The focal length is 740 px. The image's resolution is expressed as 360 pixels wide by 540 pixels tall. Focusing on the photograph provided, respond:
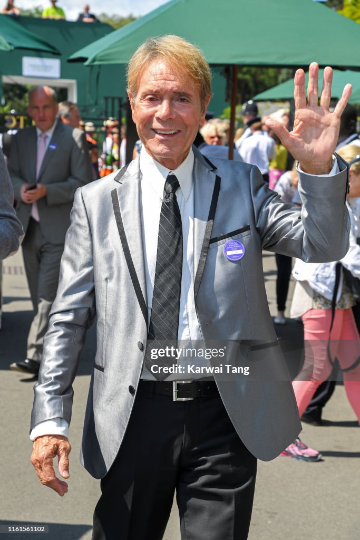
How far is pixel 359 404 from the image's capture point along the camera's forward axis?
4.75 metres

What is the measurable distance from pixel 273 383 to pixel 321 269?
2.48 m

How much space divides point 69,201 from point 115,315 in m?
4.32

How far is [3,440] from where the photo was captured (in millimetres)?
4898

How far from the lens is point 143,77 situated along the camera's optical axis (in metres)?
2.36

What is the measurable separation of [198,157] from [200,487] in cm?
107

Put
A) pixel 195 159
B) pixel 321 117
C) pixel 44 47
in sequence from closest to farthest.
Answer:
pixel 321 117
pixel 195 159
pixel 44 47

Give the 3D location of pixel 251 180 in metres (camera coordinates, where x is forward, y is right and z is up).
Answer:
(2.41, 0.23, 0.29)

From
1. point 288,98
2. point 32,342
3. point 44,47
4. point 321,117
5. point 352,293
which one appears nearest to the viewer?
point 321,117

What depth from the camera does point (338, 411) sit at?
18.7 ft

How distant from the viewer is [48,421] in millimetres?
2232

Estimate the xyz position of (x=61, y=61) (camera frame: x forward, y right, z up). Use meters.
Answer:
(23.05, -3.69, 6.49)

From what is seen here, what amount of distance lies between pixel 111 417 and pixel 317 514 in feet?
6.97

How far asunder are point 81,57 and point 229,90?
254 cm

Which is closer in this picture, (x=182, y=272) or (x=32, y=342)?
(x=182, y=272)

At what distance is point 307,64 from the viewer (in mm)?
5516

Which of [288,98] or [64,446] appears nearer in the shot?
[64,446]

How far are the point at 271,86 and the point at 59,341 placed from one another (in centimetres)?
4627

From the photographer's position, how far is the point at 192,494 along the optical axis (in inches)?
91.6

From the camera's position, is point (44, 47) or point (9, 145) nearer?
point (9, 145)

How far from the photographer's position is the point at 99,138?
67.9ft

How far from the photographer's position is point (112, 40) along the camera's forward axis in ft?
19.2

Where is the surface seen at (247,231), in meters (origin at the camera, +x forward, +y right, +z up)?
(2.34, 0.21, 0.12)
